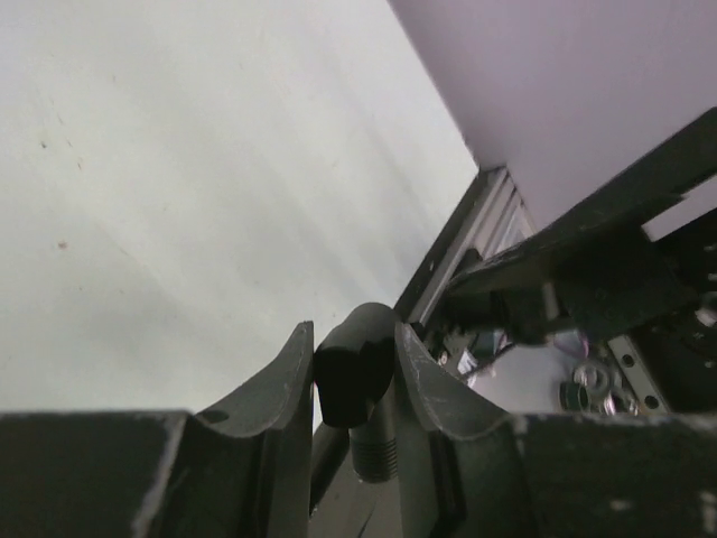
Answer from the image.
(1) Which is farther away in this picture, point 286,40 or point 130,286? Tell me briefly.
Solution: Point 286,40, I'd say.
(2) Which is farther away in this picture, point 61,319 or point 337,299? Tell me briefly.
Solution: Point 337,299, I'd say.
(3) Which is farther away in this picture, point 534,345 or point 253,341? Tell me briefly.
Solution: Point 534,345, I'd say.
